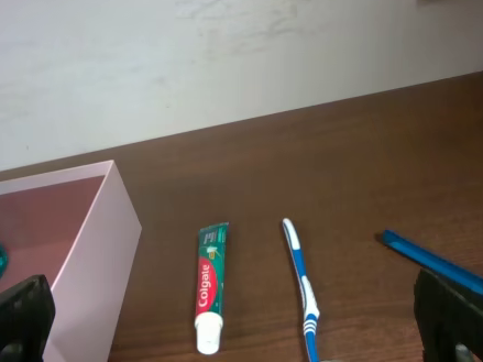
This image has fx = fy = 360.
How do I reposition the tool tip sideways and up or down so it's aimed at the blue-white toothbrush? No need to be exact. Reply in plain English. You'd go 63 millimetres right and 136 millimetres down.
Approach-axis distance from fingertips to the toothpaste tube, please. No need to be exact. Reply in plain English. Roughly 224 millimetres ahead of the tips.
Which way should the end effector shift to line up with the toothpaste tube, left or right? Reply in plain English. That's left.
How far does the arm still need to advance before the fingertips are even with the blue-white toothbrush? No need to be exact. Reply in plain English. About 121 millimetres, forward only.
